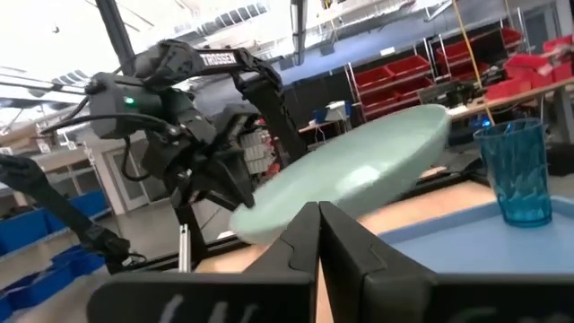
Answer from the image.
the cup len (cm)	17
